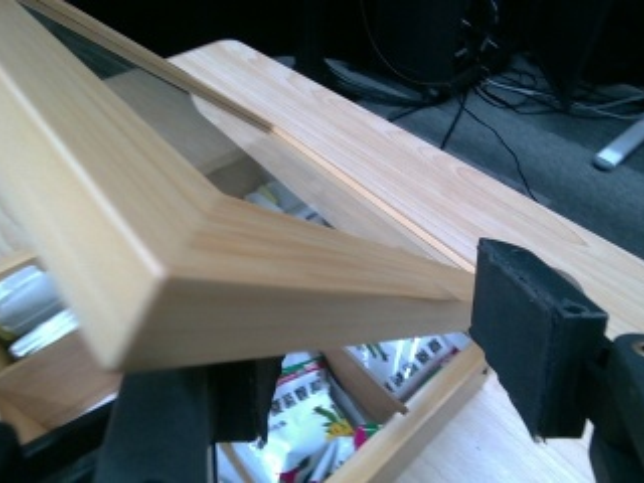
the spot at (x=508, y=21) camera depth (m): 1.842
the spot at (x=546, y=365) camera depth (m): 0.069
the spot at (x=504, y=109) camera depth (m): 1.721
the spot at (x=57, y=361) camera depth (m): 0.229
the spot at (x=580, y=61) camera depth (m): 1.402
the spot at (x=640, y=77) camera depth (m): 1.740
